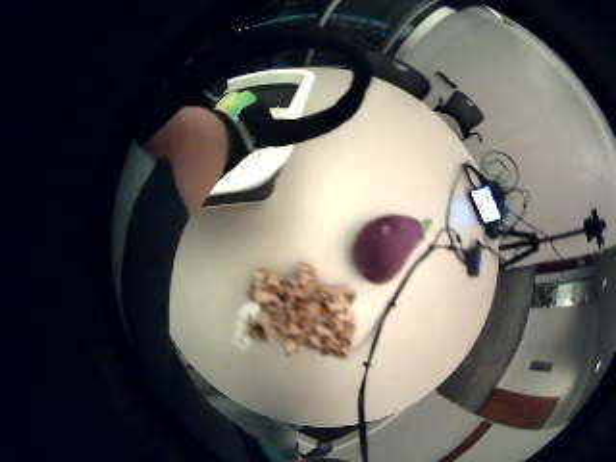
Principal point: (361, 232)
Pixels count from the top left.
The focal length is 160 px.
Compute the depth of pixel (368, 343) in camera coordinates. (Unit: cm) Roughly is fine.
23
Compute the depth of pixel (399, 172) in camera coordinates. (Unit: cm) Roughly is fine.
32
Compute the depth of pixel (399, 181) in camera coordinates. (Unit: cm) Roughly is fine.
31
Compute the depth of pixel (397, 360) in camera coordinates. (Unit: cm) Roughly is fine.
23
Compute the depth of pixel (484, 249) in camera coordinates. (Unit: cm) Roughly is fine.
38
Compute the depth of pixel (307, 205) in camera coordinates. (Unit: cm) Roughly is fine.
24
